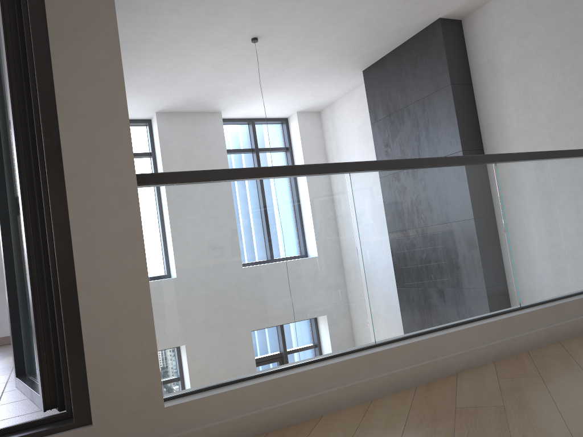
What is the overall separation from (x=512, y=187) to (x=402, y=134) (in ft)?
11.0

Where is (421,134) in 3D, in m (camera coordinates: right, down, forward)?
(1.52, -0.99, 5.91)

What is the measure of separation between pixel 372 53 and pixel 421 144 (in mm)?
1323

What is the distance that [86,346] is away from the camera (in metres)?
1.79

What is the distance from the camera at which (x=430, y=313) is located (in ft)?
8.49

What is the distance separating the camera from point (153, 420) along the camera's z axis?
6.09ft

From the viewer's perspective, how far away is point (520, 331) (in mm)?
2719

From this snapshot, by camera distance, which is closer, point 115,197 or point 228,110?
point 115,197

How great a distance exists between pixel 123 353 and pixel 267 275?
0.68 metres

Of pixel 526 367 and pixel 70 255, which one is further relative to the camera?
pixel 526 367

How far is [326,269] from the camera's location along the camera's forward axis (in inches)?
92.7

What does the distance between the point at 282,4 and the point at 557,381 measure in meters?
3.90

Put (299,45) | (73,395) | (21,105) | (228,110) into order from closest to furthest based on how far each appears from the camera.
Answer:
(73,395)
(21,105)
(299,45)
(228,110)

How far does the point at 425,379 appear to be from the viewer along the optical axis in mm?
2390

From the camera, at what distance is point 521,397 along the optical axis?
2013 mm

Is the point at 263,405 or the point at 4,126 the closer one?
the point at 263,405

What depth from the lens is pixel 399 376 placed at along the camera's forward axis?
2329 millimetres

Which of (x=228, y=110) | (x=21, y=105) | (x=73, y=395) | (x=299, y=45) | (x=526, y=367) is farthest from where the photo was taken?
(x=228, y=110)

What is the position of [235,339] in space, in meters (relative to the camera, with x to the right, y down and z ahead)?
(-0.23, 0.51, 2.12)

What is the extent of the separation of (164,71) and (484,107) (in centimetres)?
362

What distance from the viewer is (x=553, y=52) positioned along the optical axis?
468 centimetres

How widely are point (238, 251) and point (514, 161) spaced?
5.91 ft

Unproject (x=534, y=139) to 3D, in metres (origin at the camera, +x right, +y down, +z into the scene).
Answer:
(2.38, -0.78, 4.95)
